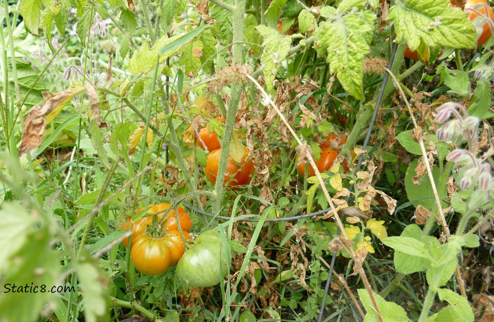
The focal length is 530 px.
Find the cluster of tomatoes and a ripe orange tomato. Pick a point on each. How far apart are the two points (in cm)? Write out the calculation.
Cluster of tomatoes: pixel (171, 247), depth ≈ 62.2 cm
Ripe orange tomato: pixel (166, 223), depth ≈ 65.8 cm
Offset across the image ≈ 2.6 cm
Depth offset = 65.8 - 62.2 = 3.6 cm
Total distance = √(offset across the image² + depth offset²) = √(2.6² + 3.6²) = 4.4 cm
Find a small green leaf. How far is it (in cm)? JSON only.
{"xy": [407, 246], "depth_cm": 51.8}
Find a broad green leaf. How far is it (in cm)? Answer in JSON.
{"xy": [346, 48], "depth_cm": 47.6}
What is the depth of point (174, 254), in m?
0.62
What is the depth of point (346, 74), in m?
0.48
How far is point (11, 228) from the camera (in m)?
0.31
